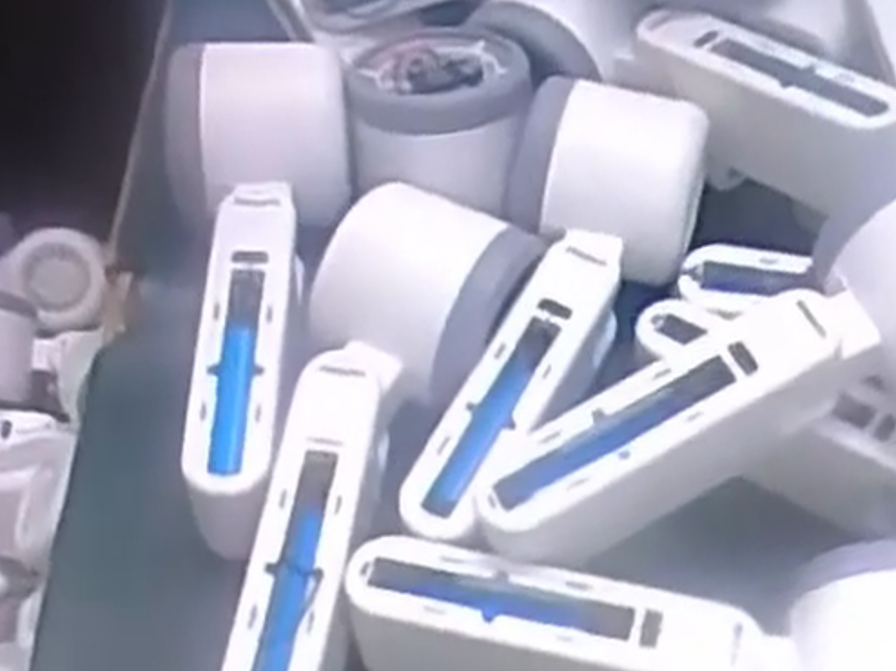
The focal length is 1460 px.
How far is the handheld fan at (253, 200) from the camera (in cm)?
42.9
